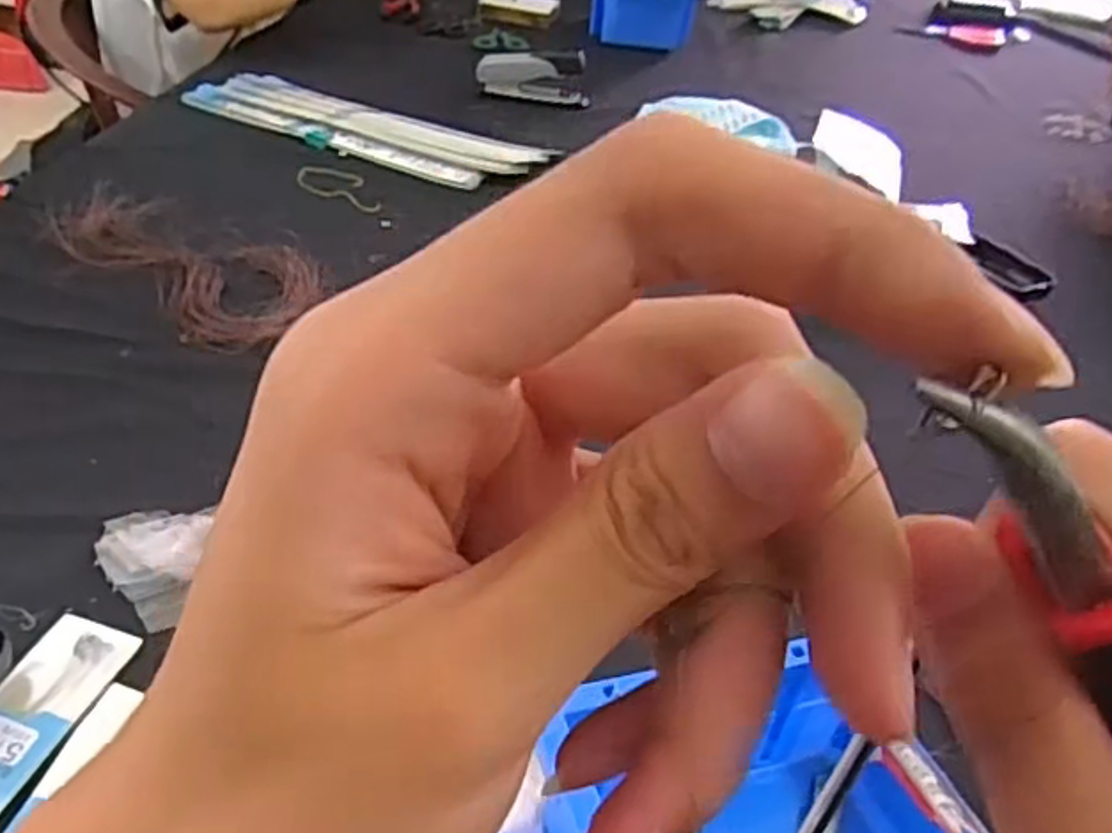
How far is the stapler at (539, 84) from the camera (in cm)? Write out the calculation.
Edges: (474, 72), (584, 72)
Real span ≈ 12.9 cm
Span in pixels = 584 - 474 = 110 px
Focal length ≈ 990 px
Depth = focal length * real span / span in pixels = 990 * 12.9 / 110 = 116.1 cm
